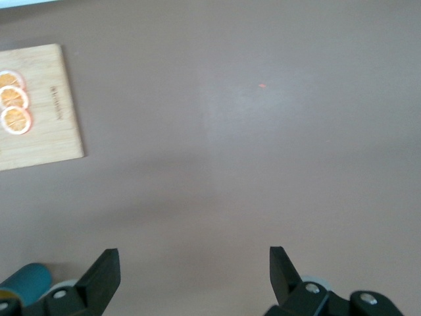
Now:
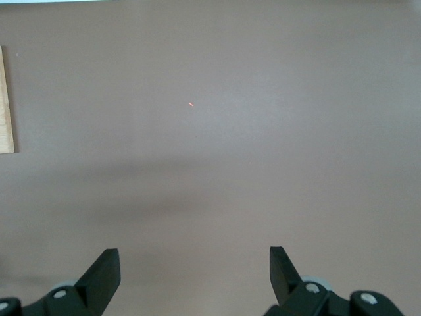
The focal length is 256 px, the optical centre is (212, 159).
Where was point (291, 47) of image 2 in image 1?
[362, 12]
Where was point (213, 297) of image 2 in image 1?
hidden
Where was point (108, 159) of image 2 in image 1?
[180, 153]
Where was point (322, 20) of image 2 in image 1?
out of view
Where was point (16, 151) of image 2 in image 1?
[85, 155]
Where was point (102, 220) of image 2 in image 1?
[180, 218]
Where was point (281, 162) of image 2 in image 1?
[360, 137]
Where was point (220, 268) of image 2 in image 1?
[304, 254]
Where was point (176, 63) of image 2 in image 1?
[243, 44]
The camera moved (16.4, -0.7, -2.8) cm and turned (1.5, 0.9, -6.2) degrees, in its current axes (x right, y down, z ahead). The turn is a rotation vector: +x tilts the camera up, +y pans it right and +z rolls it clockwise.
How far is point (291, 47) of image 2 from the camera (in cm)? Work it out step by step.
Same point in image 1: (362, 12)
Lens distortion: small
With the camera's turn undone = (362, 12) rotated by (-1.5, -0.9, 6.2) degrees = (369, 38)
Parallax in x = 369 - 291 = 78 px
Pixels from centre = 369 - 212 = 157 px
Depth = (focal length * move right - pixels from centre * move ahead) / parallax = (256 * 16.4 - 157 * (-2.8)) / 78 = (4198.4 - (-439.6)) / 78 = 4638 / 78 = 59.5 cm
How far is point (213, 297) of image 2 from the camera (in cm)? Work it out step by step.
Same point in image 1: hidden, so can't triangulate
Depth by eye: about 63.6 cm
